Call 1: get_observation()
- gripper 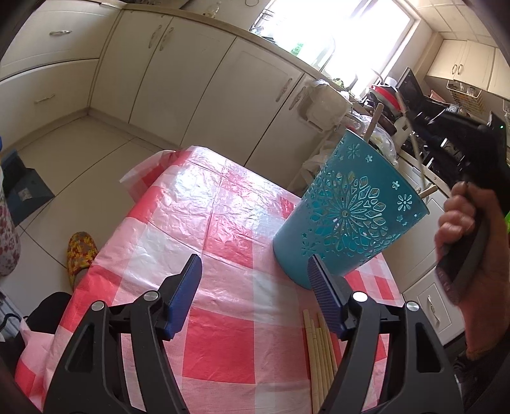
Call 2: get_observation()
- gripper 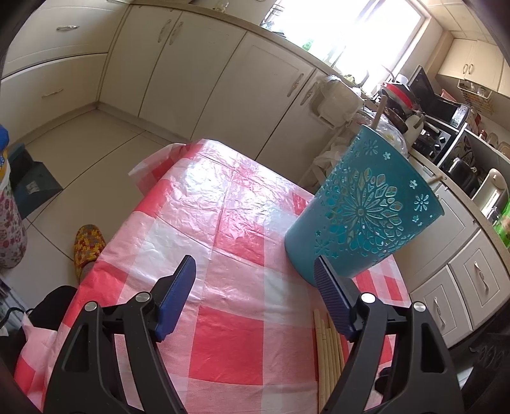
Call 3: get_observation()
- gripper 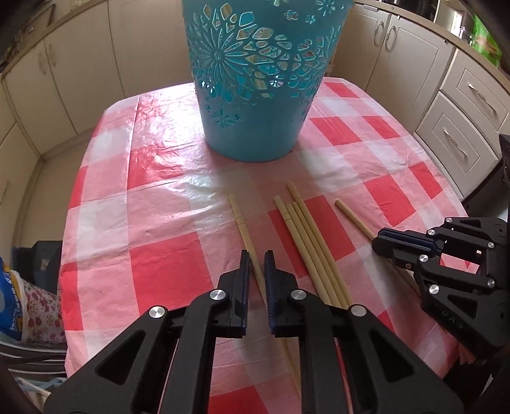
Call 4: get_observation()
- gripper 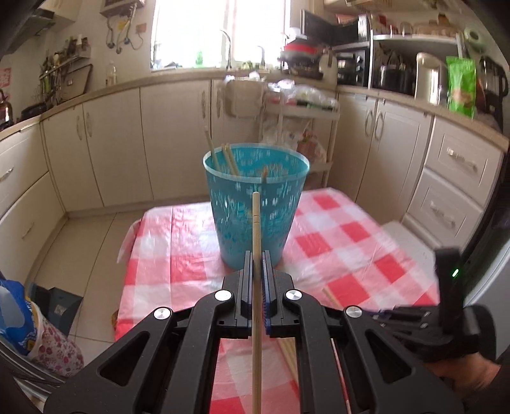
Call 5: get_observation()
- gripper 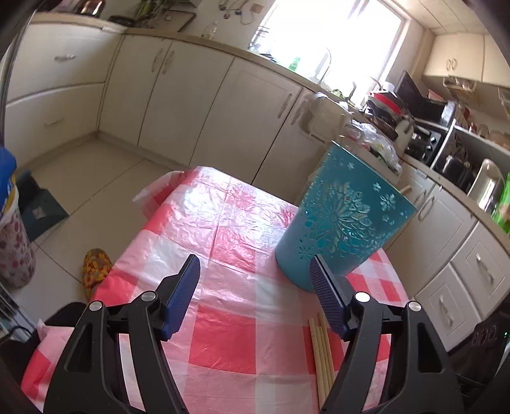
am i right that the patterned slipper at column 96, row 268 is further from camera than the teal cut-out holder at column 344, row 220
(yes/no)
Yes.
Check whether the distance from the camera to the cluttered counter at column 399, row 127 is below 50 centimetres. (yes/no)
No.
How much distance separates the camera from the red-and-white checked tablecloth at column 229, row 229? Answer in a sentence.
The camera sees the red-and-white checked tablecloth at column 229, row 229 at a depth of 25.2 centimetres.
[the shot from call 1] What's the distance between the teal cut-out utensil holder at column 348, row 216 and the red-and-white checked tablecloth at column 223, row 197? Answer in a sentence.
The straight-line distance between the teal cut-out utensil holder at column 348, row 216 and the red-and-white checked tablecloth at column 223, row 197 is 15.6 centimetres.
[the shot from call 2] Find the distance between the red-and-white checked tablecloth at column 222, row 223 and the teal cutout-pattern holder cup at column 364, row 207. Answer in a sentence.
Measured in 3D, the distance from the red-and-white checked tablecloth at column 222, row 223 to the teal cutout-pattern holder cup at column 364, row 207 is 13.5 centimetres.
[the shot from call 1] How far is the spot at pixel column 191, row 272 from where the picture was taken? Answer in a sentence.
The depth at the spot at pixel column 191, row 272 is 9.6 centimetres.
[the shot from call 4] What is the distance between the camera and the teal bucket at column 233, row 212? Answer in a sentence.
The teal bucket at column 233, row 212 is at a depth of 21.6 centimetres.
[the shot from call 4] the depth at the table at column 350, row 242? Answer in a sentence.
The camera is separated from the table at column 350, row 242 by 34.6 centimetres.
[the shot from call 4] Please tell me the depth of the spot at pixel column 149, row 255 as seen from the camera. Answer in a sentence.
The depth at the spot at pixel column 149, row 255 is 28.9 centimetres.
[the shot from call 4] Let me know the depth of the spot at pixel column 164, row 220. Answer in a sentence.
From where the picture was taken, the spot at pixel column 164, row 220 is about 37.1 centimetres away.
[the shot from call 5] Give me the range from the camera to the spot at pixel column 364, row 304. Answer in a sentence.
The camera is separated from the spot at pixel column 364, row 304 by 6.5 centimetres.
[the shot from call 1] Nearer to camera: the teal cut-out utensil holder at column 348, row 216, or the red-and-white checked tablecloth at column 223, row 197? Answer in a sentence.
When the teal cut-out utensil holder at column 348, row 216 and the red-and-white checked tablecloth at column 223, row 197 are compared by distance to the camera, the closer is the teal cut-out utensil holder.
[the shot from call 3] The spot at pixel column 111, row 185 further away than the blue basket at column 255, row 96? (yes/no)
Yes.
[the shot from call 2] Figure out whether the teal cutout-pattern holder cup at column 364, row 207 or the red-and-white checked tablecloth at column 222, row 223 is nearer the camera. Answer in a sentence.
Comparing the red-and-white checked tablecloth at column 222, row 223 with the teal cutout-pattern holder cup at column 364, row 207, the nearer to the camera is the teal cutout-pattern holder cup.
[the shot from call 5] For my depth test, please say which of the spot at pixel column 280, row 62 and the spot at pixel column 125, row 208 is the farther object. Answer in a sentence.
Of the spot at pixel column 280, row 62 and the spot at pixel column 125, row 208, the more distant from the viewpoint is the spot at pixel column 280, row 62.
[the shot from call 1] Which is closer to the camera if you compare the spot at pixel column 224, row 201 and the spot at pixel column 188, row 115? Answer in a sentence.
Between the spot at pixel column 224, row 201 and the spot at pixel column 188, row 115, the one more in the foreground is the spot at pixel column 224, row 201.
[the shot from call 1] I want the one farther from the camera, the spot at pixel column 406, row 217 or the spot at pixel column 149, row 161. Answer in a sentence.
Of the spot at pixel column 406, row 217 and the spot at pixel column 149, row 161, the one with the larger depth is the spot at pixel column 149, row 161.
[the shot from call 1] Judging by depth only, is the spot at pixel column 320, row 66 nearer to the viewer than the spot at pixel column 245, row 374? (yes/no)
No.
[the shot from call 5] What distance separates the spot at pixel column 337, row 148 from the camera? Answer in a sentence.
The spot at pixel column 337, row 148 lies at roughly 17.4 centimetres from the camera.
